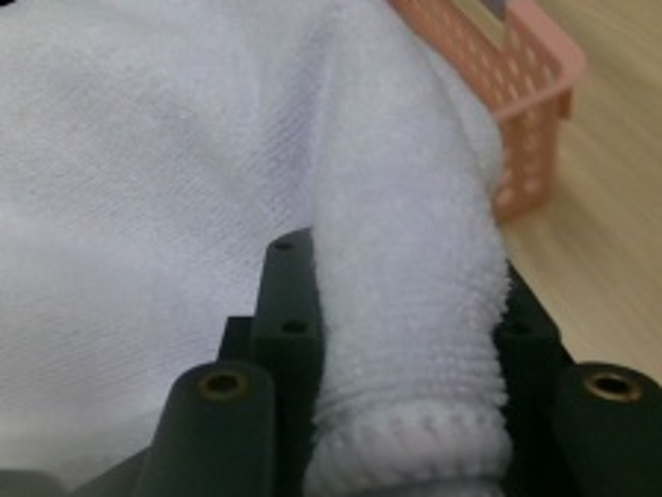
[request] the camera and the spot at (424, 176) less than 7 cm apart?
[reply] No.
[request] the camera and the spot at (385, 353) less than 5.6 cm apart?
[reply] No.
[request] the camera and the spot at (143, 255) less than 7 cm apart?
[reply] No.
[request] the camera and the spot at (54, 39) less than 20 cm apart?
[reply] Yes.
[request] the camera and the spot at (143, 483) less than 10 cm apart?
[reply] Yes.
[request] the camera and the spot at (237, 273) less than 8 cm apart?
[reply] No.
